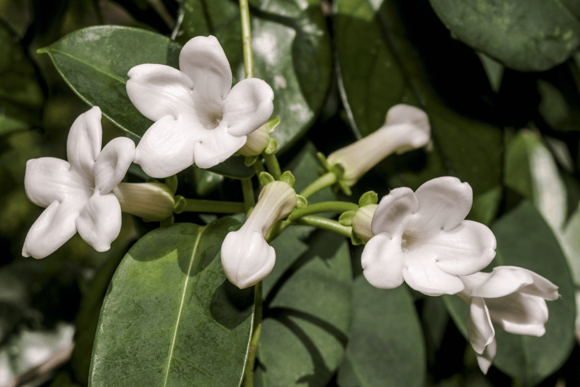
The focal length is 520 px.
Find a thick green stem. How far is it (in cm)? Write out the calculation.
Location: (213, 207)
Endpoints: (186, 205), (244, 208)
Size in the image = √((244 - 186)² + (208 - 205)²) = 58 px
Physical size ≈ 2.1 cm
Depth = focal length · physical size / size in the image = 520 · 2.1 / 58 = 18.8 cm
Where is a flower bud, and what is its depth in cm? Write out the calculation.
Location: (251, 235)
Endpoints: (233, 283), (284, 182)
Size in the image = √((284 - 233)² + (283 - 182)²) = 113 px
Physical size ≈ 3.1 cm
Depth = focal length · physical size / size in the image = 520 · 3.1 / 113 = 14.3 cm
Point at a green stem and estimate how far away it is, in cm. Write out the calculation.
Location: (323, 209)
Endpoints: (288, 217), (357, 205)
Size in the image = √((357 - 288)² + (217 - 205)²) = 70 px
Physical size ≈ 2.3 cm
Depth = focal length · physical size / size in the image = 520 · 2.3 / 70 = 17.1 cm
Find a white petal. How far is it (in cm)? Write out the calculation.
Location: (85, 142)
Endpoints: (79, 173), (93, 107)
Size in the image = √((93 - 79)² + (173 - 107)²) = 67 px
Physical size ≈ 1.9 cm
Depth = focal length · physical size / size in the image = 520 · 1.9 / 67 = 14.7 cm
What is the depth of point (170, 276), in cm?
15.9
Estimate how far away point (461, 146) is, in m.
0.23
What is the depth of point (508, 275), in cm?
15.1
